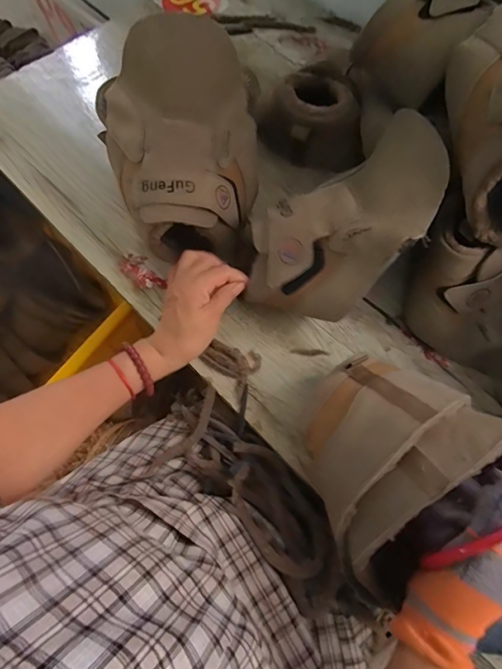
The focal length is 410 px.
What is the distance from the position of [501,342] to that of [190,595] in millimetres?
431

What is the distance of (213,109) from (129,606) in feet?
1.47

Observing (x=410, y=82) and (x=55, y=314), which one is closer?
(x=410, y=82)

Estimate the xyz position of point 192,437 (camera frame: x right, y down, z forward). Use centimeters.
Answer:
(-6.4, 11.3, 44.5)

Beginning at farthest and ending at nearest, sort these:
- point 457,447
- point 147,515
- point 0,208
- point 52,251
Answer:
point 52,251
point 0,208
point 147,515
point 457,447

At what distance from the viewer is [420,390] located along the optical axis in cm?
36.9

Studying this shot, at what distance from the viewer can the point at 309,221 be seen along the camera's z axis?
1.374 feet

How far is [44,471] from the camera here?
1.176ft

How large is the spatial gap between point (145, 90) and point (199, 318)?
0.25 meters

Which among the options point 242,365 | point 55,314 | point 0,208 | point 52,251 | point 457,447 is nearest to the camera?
point 457,447

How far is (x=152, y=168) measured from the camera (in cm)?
44.7

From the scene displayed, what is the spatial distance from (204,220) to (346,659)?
18.55 inches

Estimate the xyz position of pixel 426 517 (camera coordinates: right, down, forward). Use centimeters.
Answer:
(15.1, 15.7, 34.9)

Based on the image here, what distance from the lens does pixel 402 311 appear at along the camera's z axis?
1.659 feet

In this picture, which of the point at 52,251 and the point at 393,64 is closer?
the point at 393,64

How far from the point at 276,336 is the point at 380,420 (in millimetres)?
179

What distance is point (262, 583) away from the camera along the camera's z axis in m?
0.38

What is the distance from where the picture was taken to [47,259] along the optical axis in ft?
2.74

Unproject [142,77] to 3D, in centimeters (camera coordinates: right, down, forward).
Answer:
(-11.3, -26.8, 42.4)

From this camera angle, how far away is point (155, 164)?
1.468ft

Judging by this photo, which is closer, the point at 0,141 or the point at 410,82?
the point at 410,82

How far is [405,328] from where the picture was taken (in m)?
0.51

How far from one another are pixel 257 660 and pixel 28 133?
2.269ft
